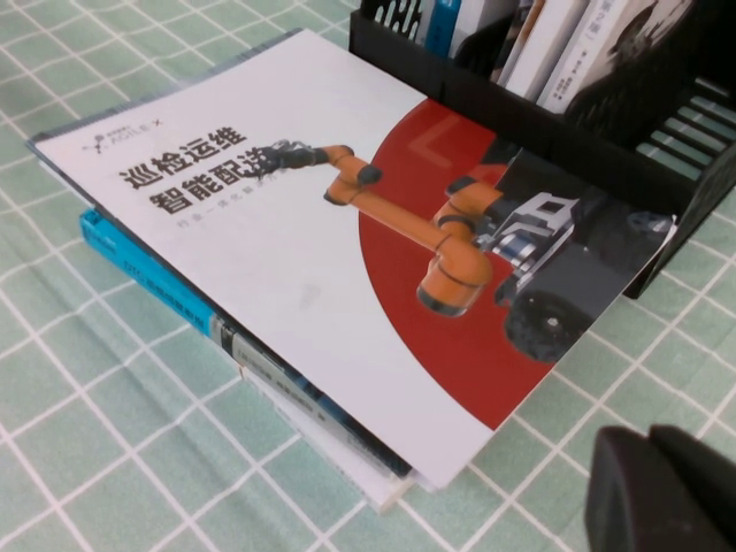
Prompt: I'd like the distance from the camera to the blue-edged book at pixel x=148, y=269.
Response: Roughly 38.0 cm.

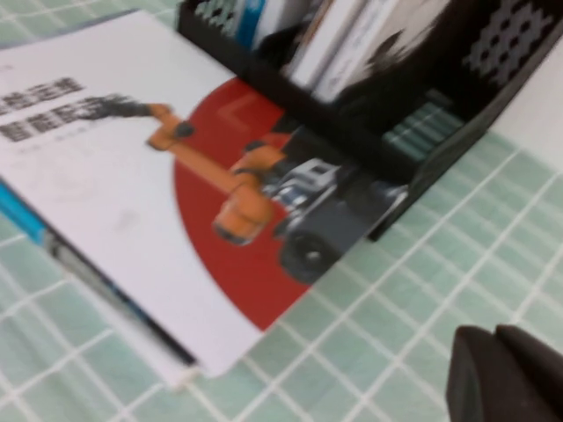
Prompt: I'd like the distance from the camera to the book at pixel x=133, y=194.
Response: Roughly 34.8 cm.

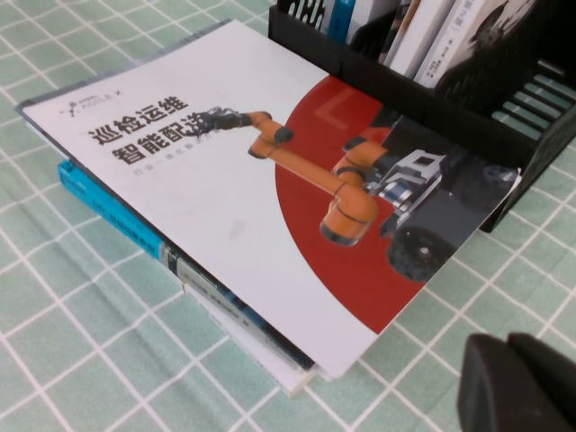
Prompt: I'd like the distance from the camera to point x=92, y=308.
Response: Roughly 36.5 cm.

